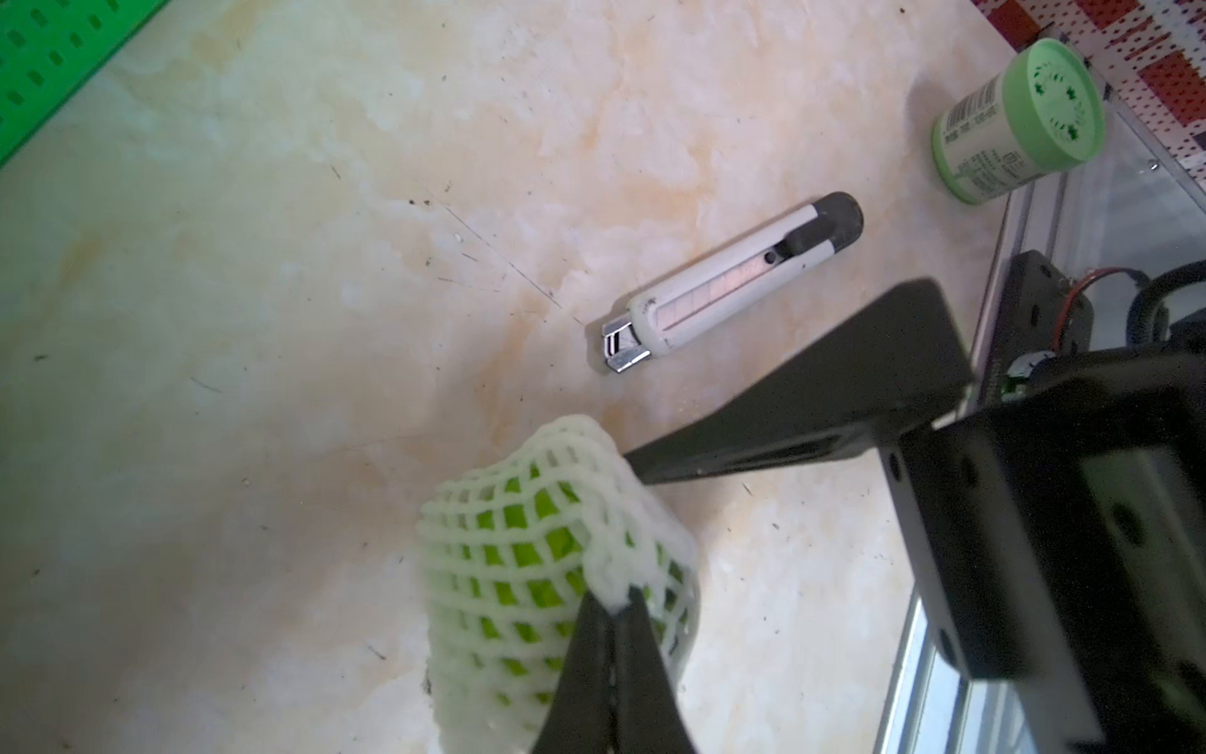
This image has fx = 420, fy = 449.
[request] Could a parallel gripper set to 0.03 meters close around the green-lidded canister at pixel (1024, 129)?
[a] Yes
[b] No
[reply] b
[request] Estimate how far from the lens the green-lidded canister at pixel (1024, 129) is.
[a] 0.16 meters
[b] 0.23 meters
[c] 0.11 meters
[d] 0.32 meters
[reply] b
